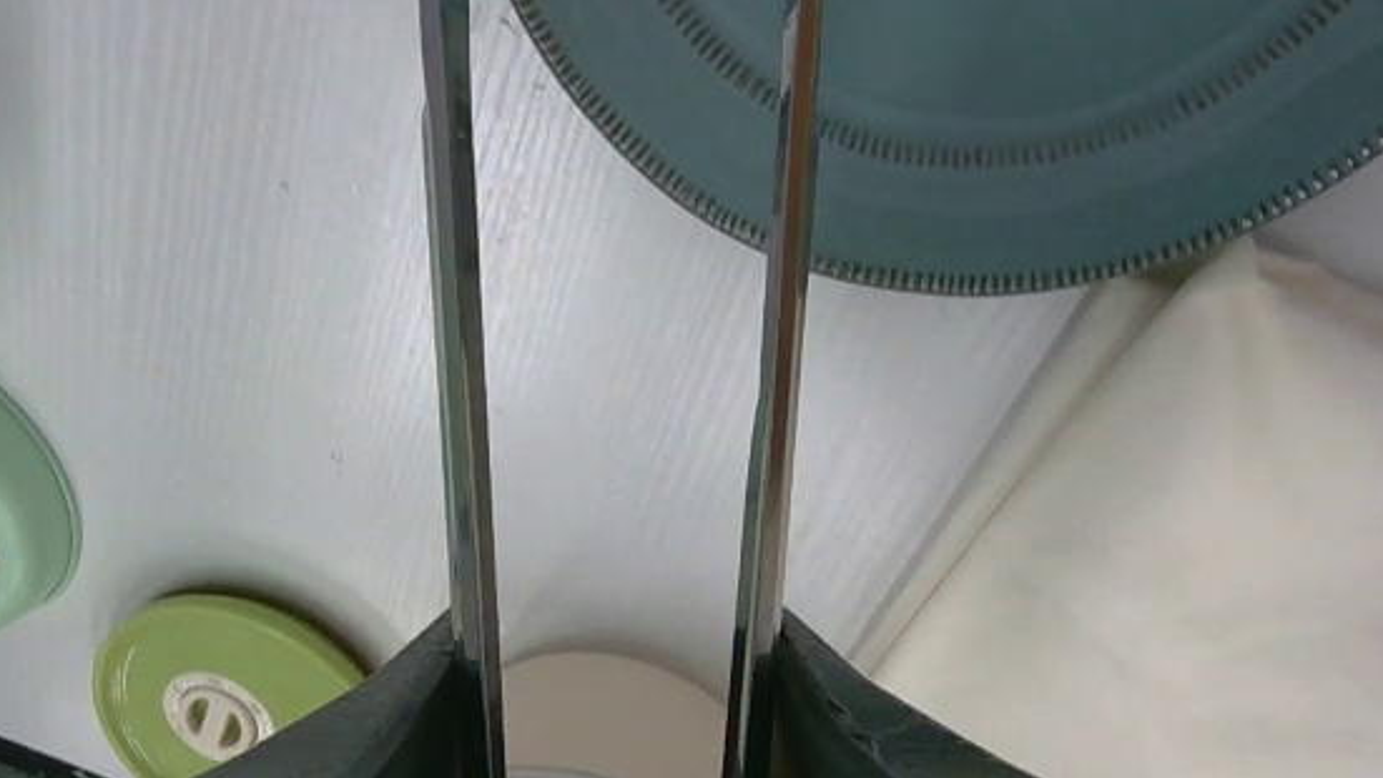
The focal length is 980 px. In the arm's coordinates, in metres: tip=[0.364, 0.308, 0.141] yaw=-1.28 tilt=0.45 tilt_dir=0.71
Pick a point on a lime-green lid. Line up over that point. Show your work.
Lime-green lid: at (204, 676)
Spot straight below the gripper: (713, 348)
Offset right in the image ≈ -0.172 m
Offset up in the image ≈ -0.129 m
Image right, in the arm's axes = (cos(yaw), sin(yaw)) = (cos(-1.28), sin(-1.28)) = (0.287, -0.958)
Image up, in the arm's axes = (-sin(yaw), cos(yaw)) = (0.958, 0.287)
Move = offset right × image right + offset up × image up = -0.172 × (0.287, -0.958) + (-0.129) × (0.958, 0.287) = (-0.173, 0.128) m
Goal = tip + move = (0.364, 0.308) + (-0.173, 0.128) = (0.191, 0.436) m
Distance to move = √((-0.173)² + 0.128²) = 0.215 m
Lined up before the move (within 0.02 m)? 0.215 ≥ 0.02, so no
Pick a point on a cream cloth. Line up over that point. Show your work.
Cream cloth: at (1185, 618)
Spot straight below the gripper: (713, 348)
Offset right in the image ≈ 0.129 m
Offset up in the image ≈ -0.060 m
Image right, in the arm's axes = (cos(yaw), sin(yaw)) = (cos(-1.28), sin(-1.28)) = (0.287, -0.958)
Image up, in the arm's axes = (-sin(yaw), cos(yaw)) = (0.958, 0.287)
Move = offset right × image right + offset up × image up = 0.129 × (0.287, -0.958) + (-0.060) × (0.958, 0.287) = (-0.020, -0.141) m
Goal = tip + move = (0.364, 0.308) + (-0.020, -0.141) = (0.344, 0.167) m
Distance to move = √((-0.020)² + (-0.141)²) = 0.142 m
Lined up before the move (within 0.02 m)? 0.142 ≥ 0.02, so no
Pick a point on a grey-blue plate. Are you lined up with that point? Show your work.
Grey-blue plate: at (1078, 86)
Spot straight below the gripper: (713, 348)
Offset right in the image ≈ 0.077 m
Offset up in the image ≈ 0.068 m
Image right, in the arm's axes = (cos(yaw), sin(yaw)) = (cos(-1.28), sin(-1.28)) = (0.287, -0.958)
Image up, in the arm's axes = (-sin(yaw), cos(yaw)) = (0.958, 0.287)
Move = offset right × image right + offset up × image up = 0.077 × (0.287, -0.958) + 0.068 × (0.958, 0.287) = (0.087, -0.054) m
Goal = tip + move = (0.364, 0.308) + (0.087, -0.054) = (0.451, 0.254) m
Distance to move = √(0.087² + (-0.054)²) = 0.102 m
Lined up (within 0.02 m)? 0.102 ≥ 0.02, so no
